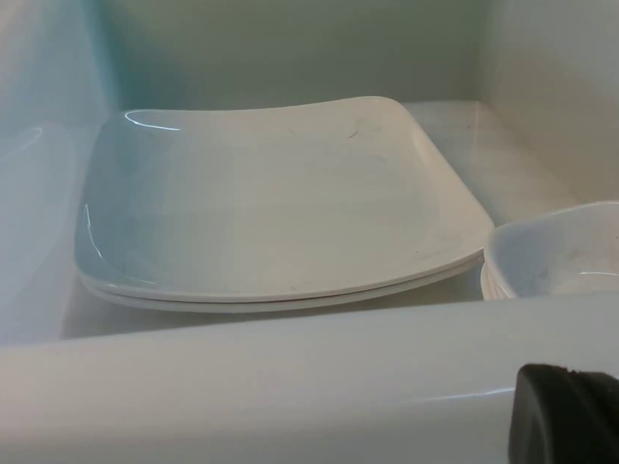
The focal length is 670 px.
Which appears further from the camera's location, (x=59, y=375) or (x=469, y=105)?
(x=469, y=105)

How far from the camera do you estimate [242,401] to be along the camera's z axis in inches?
4.96

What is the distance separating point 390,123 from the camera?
506 millimetres

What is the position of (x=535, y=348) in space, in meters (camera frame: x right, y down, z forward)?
(0.045, 0.023, 0.135)

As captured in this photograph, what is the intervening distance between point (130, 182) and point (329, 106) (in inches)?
6.96

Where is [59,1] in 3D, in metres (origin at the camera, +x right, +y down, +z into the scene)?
(-0.165, -0.152, 0.449)

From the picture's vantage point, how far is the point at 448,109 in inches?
23.50

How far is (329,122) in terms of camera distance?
0.522 meters

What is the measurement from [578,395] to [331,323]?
0.211ft

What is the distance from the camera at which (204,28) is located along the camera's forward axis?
0.561m

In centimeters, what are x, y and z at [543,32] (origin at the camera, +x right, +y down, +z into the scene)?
(17.4, -14.9, 50.1)

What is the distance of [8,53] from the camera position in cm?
34.1

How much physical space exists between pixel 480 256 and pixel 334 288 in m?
0.079

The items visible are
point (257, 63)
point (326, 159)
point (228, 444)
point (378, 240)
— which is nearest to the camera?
point (228, 444)

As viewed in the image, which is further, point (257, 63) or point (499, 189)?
point (257, 63)

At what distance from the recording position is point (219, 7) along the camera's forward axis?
1.812 ft

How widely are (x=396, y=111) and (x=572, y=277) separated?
0.220 m

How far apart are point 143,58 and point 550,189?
0.343m

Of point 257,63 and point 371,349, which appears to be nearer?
point 371,349

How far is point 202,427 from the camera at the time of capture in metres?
0.123

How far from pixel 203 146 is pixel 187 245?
0.122 meters

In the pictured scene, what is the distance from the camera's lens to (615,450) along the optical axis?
0.254 ft

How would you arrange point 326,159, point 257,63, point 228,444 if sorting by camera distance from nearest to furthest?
point 228,444, point 326,159, point 257,63
